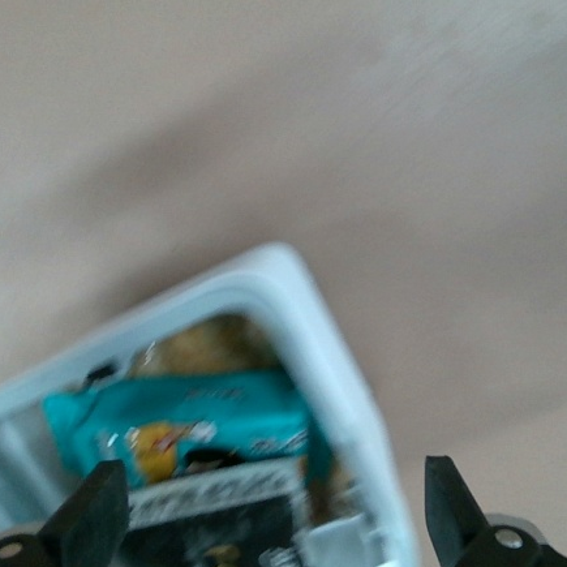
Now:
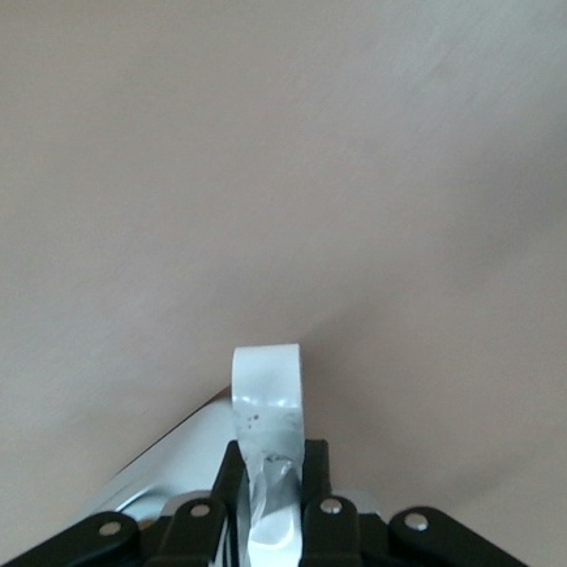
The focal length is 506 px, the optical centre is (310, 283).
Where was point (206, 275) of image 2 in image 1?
[309, 89]
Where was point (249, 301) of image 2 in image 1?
[352, 133]
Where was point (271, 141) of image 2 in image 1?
out of view
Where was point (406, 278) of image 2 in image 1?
[539, 145]
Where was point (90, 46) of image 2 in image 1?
out of view
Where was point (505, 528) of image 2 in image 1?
[560, 457]
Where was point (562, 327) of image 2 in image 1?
out of view
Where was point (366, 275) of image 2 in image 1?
[496, 132]
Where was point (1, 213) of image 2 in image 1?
out of view
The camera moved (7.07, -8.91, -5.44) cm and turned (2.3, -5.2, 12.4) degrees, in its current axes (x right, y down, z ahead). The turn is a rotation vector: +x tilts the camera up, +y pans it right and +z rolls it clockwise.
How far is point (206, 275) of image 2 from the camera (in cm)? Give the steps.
Same point in image 1: (309, 89)
Lens distortion: small
Without the rotation = (309, 89) rotated by (-2.3, 5.2, -12.4) degrees = (315, 112)
Disparity in y = 112 − 275 = -163 px
Pixels from centre = 112 − 283 = -171 px
Depth = (focal length × move down − pixels from centre × move ahead) ÷ disparity = (506 × (-8.91) − (-171) × (-5.44)) ÷ (-163) = (-4508.46 − 930.24) ÷ (-163) = -5438.7 ÷ (-163) = 33.4 cm
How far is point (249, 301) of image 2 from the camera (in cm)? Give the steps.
Same point in image 1: (352, 133)
Lens distortion: small
Without the rotation = (352, 133) rotated by (-2.3, 5.2, -12.4) degrees = (366, 143)
Disparity in y = 143 − 301 = -158 px
Pixels from centre = 143 − 283 = -140 px
Depth = (focal length × move down − pixels from centre × move ahead) ÷ disparity = (506 × (-8.91) − (-140) × (-5.44)) ÷ (-158) = (-4508.46 − 761.6) ÷ (-158) = -5270.06 ÷ (-158) = 33.4 cm
